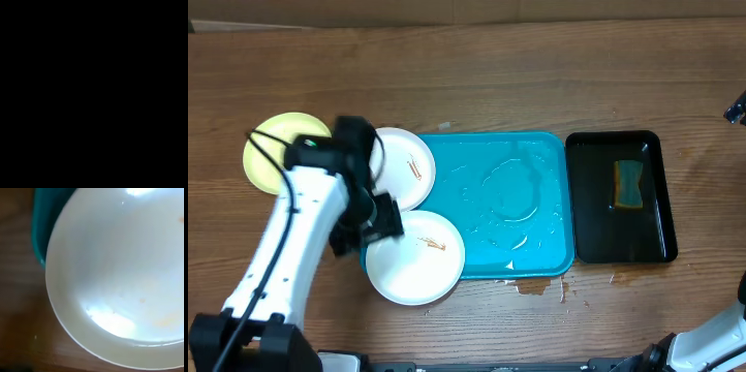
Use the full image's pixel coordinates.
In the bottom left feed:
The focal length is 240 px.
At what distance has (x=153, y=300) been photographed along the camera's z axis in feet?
0.682

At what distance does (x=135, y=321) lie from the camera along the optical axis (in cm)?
21.9

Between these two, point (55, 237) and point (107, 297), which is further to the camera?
point (107, 297)

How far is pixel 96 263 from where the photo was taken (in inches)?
7.51

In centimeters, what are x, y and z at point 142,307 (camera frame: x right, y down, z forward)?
(4.5, 2.5, 21.2)

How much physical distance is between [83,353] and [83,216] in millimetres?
163

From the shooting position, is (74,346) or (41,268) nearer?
(41,268)

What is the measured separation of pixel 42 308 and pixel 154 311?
0.348 feet

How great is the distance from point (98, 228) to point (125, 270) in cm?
4.2

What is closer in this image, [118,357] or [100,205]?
[100,205]

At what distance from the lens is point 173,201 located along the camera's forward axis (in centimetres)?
16.4

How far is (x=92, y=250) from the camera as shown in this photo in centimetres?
18.5

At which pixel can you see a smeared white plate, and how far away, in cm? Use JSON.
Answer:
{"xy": [162, 266], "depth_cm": 19.1}

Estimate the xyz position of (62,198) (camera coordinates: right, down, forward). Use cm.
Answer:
(-2.0, -5.8, 17.5)

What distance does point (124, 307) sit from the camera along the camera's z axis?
212mm

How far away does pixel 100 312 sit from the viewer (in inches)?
8.37

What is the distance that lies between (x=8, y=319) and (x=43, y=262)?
89 mm

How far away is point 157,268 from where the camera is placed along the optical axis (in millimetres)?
192
